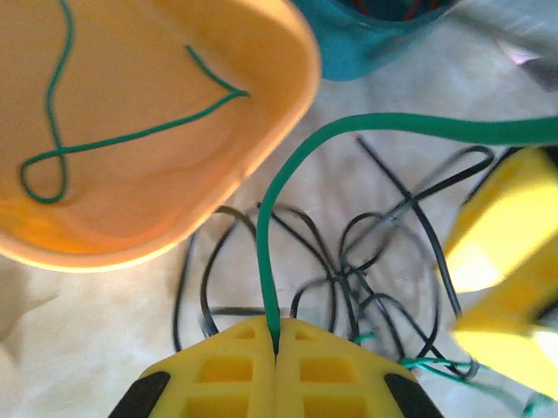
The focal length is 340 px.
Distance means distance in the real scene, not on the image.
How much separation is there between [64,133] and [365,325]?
0.199 metres

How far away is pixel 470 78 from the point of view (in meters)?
0.283

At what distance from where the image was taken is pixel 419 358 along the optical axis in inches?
7.78

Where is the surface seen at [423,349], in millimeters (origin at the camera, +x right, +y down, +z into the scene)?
(89, 81, 201)

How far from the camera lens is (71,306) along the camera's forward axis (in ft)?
0.536

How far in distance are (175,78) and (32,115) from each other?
0.264 feet

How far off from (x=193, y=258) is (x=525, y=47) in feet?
1.061

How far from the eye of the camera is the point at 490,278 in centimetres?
13.9

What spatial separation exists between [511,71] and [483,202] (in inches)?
9.77

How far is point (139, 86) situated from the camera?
203 millimetres

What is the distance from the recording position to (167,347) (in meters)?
0.169

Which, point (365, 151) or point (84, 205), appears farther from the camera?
point (365, 151)

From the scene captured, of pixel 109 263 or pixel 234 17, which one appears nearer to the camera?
pixel 109 263

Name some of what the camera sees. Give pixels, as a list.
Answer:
- green wire [113, 140]
- green cable [263, 230]

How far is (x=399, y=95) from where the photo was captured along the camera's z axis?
0.258m

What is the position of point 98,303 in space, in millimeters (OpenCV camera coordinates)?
(-85, 45, 167)

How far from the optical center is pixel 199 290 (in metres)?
0.180

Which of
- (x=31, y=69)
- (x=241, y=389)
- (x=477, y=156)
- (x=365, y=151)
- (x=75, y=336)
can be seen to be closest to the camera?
(x=241, y=389)
